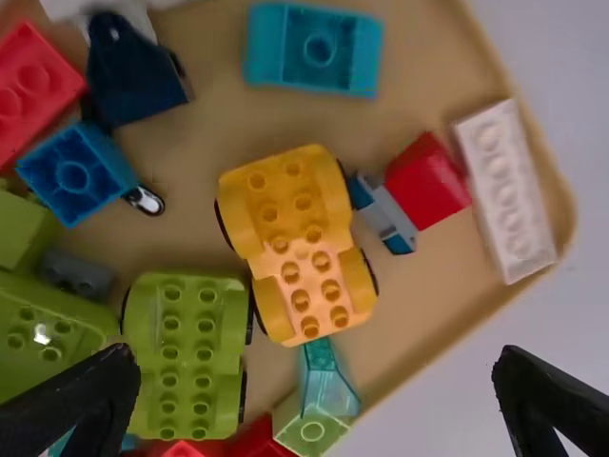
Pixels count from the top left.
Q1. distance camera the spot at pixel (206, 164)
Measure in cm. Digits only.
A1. 18.3

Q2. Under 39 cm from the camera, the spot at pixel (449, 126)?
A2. yep

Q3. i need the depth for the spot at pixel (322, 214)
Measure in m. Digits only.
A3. 0.172

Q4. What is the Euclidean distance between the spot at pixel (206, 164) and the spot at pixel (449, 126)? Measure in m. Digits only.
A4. 0.125

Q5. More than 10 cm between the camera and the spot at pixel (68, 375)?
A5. nope

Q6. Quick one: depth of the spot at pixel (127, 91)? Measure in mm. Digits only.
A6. 138

